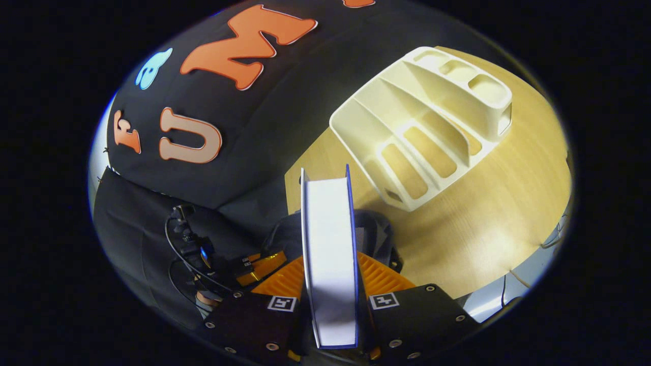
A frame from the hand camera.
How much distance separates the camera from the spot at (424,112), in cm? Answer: It's 32.3 cm away.
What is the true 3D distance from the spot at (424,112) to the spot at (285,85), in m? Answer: approx 0.415 m
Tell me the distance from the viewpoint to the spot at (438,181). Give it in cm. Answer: 28.3 cm or so.
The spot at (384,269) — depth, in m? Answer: I'd estimate 0.103 m.
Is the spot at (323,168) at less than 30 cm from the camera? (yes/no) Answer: No.
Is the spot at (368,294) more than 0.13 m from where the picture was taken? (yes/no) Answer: No.
